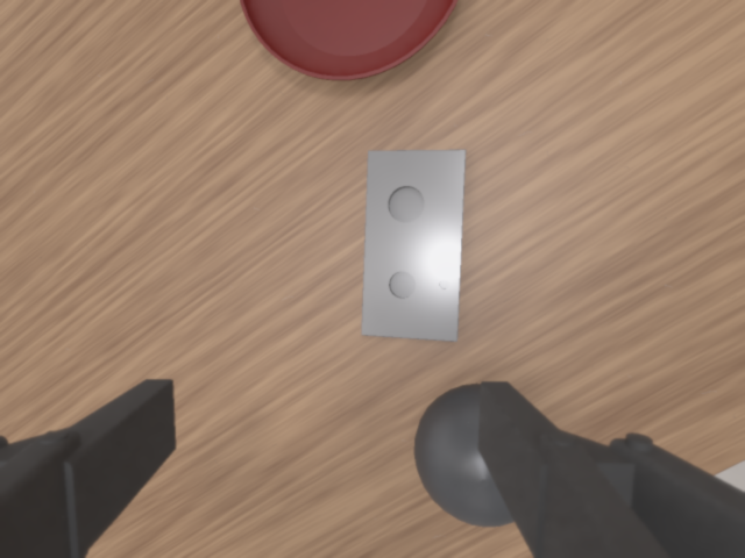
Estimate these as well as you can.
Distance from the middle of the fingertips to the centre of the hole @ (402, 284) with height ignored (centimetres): 3.2 centimeters
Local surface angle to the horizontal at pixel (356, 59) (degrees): 24°
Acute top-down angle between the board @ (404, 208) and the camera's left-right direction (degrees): 88°
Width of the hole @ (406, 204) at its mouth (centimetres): 2.0 centimeters
